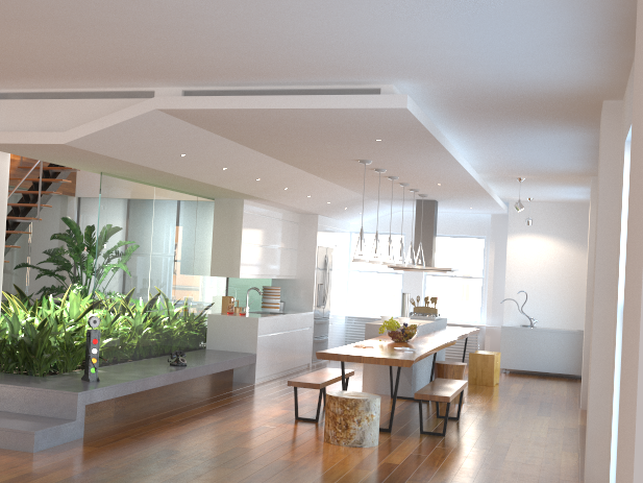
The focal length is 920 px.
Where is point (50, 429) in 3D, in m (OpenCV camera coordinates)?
(-2.02, 1.40, 6.78)

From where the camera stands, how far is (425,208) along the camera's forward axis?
13.3 metres

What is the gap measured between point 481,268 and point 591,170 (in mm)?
5534

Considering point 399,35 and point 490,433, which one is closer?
point 399,35

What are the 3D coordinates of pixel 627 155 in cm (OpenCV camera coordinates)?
(187, -52, 584)

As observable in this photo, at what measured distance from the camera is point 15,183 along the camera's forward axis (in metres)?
11.3

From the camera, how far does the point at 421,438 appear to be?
830cm

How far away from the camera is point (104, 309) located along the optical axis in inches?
352

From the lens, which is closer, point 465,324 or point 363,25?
point 363,25

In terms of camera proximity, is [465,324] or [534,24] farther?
[465,324]

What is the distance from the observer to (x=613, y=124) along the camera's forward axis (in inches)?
255

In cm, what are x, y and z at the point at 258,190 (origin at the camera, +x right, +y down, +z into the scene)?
(-72, -59, 1062)

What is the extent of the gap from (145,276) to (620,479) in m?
7.90

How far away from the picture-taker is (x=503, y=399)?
37.6ft

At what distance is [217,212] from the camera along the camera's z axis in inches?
455

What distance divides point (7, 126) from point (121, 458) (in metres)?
2.68

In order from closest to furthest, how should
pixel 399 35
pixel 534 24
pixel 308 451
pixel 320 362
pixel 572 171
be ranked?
pixel 534 24 < pixel 399 35 < pixel 308 451 < pixel 572 171 < pixel 320 362

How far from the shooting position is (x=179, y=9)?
4599 millimetres

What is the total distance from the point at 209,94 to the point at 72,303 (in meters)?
3.41

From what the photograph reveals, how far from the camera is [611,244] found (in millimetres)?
6437

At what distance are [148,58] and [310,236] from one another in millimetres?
8204

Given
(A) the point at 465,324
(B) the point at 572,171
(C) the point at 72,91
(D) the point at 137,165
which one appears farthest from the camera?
(A) the point at 465,324

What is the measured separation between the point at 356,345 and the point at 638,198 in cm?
716
